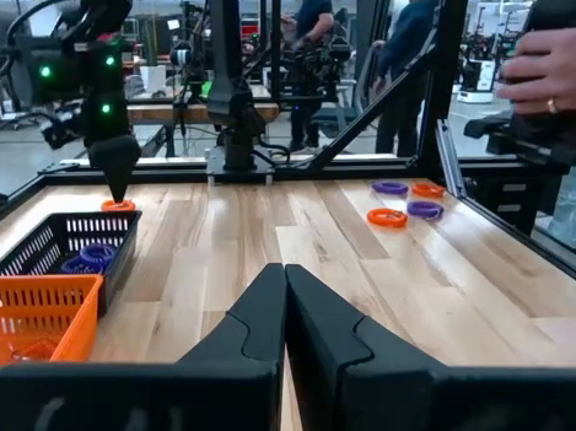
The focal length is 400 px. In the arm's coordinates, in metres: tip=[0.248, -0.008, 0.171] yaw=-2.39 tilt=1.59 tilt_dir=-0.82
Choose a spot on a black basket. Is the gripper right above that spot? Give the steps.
Black basket: at (69, 231)
Spot straight below the gripper: below the image
Gap right in the image ≈ -0.241 m
Gap up in the image ≈ 0.356 m
Image right, in the arm's axes = (cos(yaw), sin(yaw)) = (cos(-2.39), sin(-2.39)) = (-0.731, -0.683)
Image up, in the arm's axes = (-sin(yaw), cos(yaw)) = (0.683, -0.731)
Move = gap right · image right + gap up · image up = -0.241 · (-0.731, -0.683) + 0.356 · (0.683, -0.731) = (0.419, -0.096) m
Goal = tip + move = (0.248, -0.008) + (0.419, -0.096) = (0.667, -0.104) m
Length of the move = √(0.419² + (-0.096)²) = 0.430 m
Lined up (within 0.02 m)? 0.430 ≥ 0.02, so no
